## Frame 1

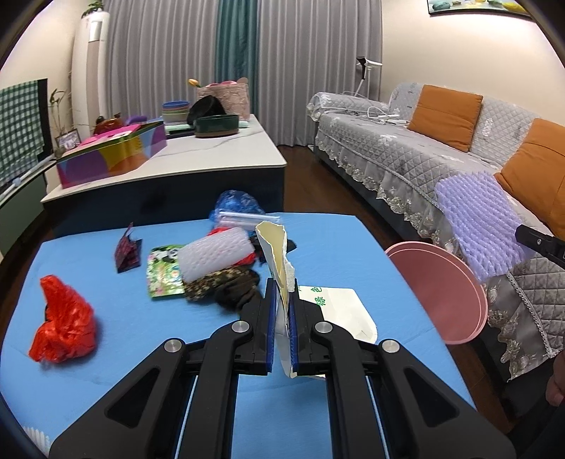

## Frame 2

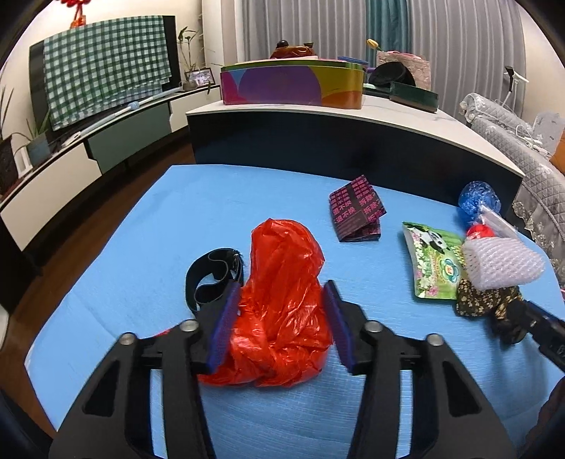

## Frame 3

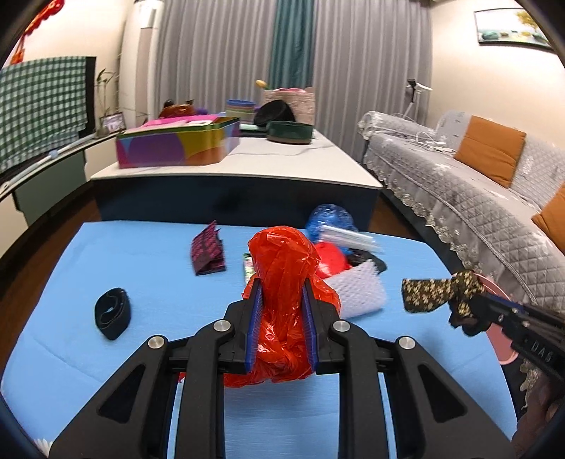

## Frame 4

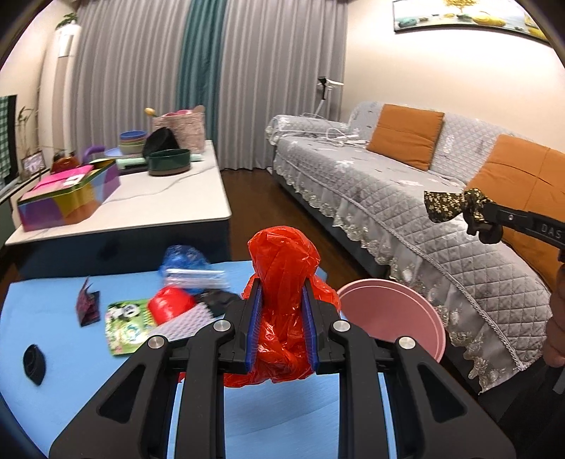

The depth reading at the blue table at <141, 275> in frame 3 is 10.1 inches.
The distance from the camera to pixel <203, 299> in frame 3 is 9.6 inches.
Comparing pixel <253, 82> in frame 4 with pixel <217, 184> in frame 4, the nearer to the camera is pixel <217, 184> in frame 4.
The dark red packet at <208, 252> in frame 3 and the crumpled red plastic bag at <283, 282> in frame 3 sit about 7.8 inches from each other.
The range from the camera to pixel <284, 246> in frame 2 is 4.3 inches.
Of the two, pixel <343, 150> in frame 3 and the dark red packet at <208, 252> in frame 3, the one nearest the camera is the dark red packet at <208, 252> in frame 3.
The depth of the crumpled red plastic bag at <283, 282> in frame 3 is 4.1 inches.
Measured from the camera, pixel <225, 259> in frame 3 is 12.1 inches away.
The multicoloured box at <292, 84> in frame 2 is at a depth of 10.7 inches.
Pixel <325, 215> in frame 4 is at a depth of 40.7 inches.
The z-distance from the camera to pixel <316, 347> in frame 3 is 2.6 inches.
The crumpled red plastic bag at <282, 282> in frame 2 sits 4.4 inches from the camera.
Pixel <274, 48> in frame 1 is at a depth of 60.1 inches.
